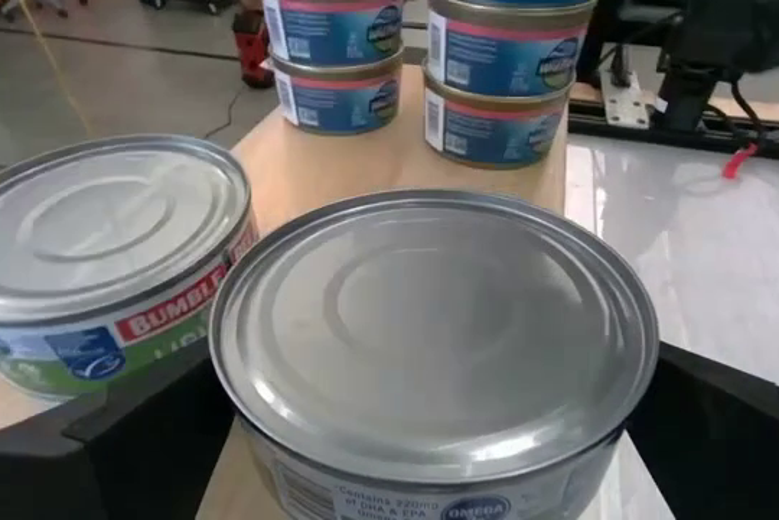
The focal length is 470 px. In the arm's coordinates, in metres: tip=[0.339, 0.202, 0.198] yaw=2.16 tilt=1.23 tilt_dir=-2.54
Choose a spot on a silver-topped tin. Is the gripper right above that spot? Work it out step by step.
Silver-topped tin: at (437, 347)
Where the gripper would land: (426, 346)
Gap right in the image ~ 0.001 m
Gap up in the image ~ -0.016 m
Image right, in the arm's axes = (cos(yaw), sin(yaw)) = (cos(2.16), sin(2.16)) = (-0.556, 0.831)
Image up, in the arm's axes = (-sin(yaw), cos(yaw)) = (-0.831, -0.556)
Move = gap right * image right + gap up * image up = 0.001 * (-0.556, 0.831) + (-0.016) * (-0.831, -0.556) = (0.013, 0.010) m
Goal = tip + move = (0.339, 0.202) + (0.013, 0.010) = (0.352, 0.212) m
Length of the move = sqrt(0.013**2 + 0.010**2) = 0.016 m
Lined up (within 0.02 m)? 0.016 < 0.02, so yes
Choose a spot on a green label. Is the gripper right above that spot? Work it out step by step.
Green label: at (36, 376)
Where the gripper would land: (426, 346)
Gap right in the image ~ -0.106 m
Gap up in the image ~ 0.006 m, after correcting for the viewing angle (in raw pixels, the point is below the landing spot)
Image right, in the arm's axes = (cos(yaw), sin(yaw)) = (cos(2.16), sin(2.16)) = (-0.556, 0.831)
Image up, in the arm's axes = (-sin(yaw), cos(yaw)) = (-0.831, -0.556)
Move = gap right * image right + gap up * image up = -0.106 * (-0.556, 0.831) + 0.006 * (-0.831, -0.556) = (0.054, -0.091) m
Goal = tip + move = (0.339, 0.202) + (0.054, -0.091) = (0.393, 0.111) m
Length of the move = sqrt(0.054**2 + (-0.091)**2) = 0.106 m
Lined up (within 0.02 m)? 0.106 >= 0.02, so no
